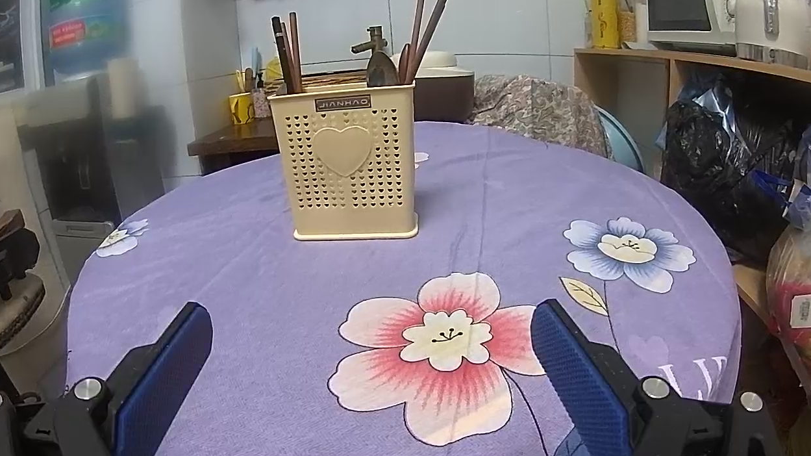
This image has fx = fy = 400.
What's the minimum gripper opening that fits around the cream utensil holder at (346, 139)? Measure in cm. 12.9 centimetres.
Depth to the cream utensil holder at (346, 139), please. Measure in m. 0.376 metres.
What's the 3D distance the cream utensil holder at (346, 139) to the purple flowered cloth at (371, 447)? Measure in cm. 27.0 centimetres.
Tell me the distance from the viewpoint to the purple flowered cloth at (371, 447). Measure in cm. 17.8 centimetres.
